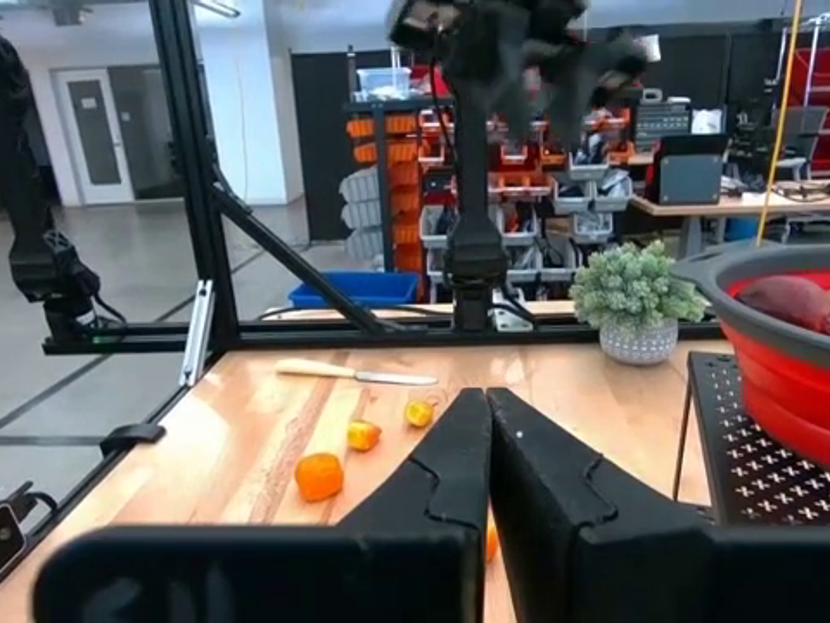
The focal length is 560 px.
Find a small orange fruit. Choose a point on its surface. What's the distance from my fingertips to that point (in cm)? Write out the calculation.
Where the fingertips would meet: pixel (482, 408), depth ≈ 10.9 cm
Small orange fruit: pixel (319, 475), depth ≈ 48.1 cm
Ahead = object depth − fingertip depth = 48.1 − 10.9 = 37.2 cm
Right of the fingertips ≈ -10.5 cm
Down from the fingertips ≈ 12.1 cm
Total distance = √(ahead² + right² + down²) = √(37.2² + (-10.5)² + 12.1²) = 40.5 cm
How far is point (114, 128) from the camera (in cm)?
498.6
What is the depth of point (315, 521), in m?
0.459
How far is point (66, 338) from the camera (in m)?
0.816
